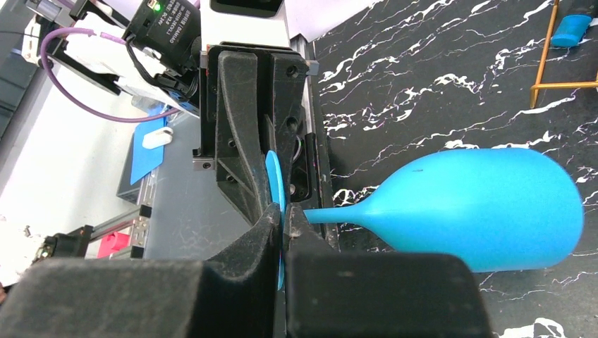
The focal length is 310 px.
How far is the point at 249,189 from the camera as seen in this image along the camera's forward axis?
0.651 feet

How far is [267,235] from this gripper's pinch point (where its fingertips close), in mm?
52

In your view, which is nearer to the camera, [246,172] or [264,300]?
[264,300]

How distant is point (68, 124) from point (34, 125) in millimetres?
176

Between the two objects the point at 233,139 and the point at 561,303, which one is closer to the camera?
the point at 233,139

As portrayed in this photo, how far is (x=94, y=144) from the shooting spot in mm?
2090

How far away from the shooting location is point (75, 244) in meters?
0.88

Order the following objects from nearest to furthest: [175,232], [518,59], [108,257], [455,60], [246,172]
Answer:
[246,172] < [518,59] < [455,60] < [175,232] < [108,257]

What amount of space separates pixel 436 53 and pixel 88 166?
2262 millimetres

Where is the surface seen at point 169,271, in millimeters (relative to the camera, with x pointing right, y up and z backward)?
(-14, -11, -32)

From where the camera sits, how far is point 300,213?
0.12m

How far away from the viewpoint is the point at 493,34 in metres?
0.42

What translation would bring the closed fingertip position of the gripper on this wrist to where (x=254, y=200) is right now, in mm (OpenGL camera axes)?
(-21, -1, -49)

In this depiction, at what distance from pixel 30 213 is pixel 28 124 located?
1.785ft

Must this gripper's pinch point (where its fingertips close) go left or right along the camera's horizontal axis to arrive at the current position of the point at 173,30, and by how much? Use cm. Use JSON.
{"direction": "left", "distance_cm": 8.8}

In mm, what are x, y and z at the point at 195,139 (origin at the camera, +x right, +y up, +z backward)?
(-271, 84, -795)

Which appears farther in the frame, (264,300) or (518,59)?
(518,59)

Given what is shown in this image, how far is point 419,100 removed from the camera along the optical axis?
44.9 cm

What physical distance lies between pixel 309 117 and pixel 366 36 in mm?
182

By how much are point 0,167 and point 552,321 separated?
236.6 cm

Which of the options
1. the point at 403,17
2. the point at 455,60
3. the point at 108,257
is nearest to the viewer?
the point at 455,60

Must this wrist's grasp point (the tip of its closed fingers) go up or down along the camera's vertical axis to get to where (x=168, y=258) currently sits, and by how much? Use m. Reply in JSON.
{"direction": "down", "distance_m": 0.174}

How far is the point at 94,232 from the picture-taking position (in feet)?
2.97

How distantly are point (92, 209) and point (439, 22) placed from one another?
7.317ft

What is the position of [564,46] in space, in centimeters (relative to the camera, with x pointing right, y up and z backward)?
(31.3, 14.9, -35.7)

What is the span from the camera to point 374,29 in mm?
560

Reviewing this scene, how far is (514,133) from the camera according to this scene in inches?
14.08
